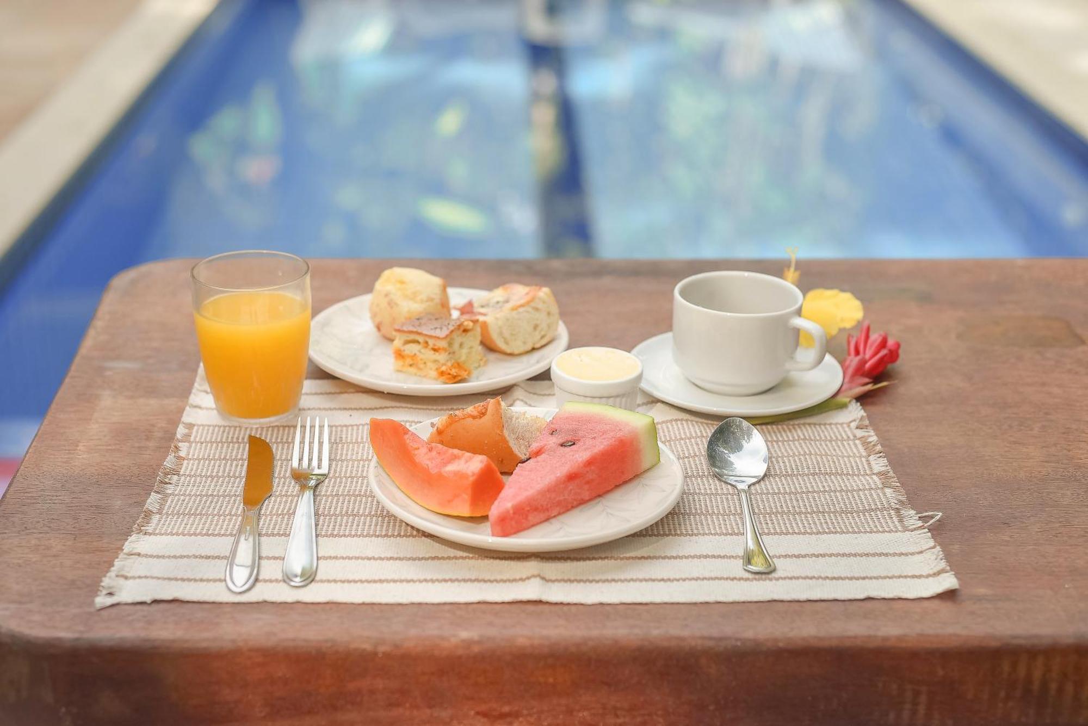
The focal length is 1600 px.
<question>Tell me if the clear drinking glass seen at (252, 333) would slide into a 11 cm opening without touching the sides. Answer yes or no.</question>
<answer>yes</answer>
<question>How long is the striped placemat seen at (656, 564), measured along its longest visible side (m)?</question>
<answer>It comes to about 0.460 m.</answer>
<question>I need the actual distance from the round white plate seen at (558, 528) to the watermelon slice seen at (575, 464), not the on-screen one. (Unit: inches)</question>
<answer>1.6 in or so.</answer>
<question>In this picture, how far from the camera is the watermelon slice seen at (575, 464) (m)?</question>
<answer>Depth: 0.930 m.</answer>
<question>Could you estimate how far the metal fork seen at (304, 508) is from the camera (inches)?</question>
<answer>Somewhere near 37.4 in.</answer>
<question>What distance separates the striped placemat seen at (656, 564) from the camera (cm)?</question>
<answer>Maybe 90.6 cm.</answer>
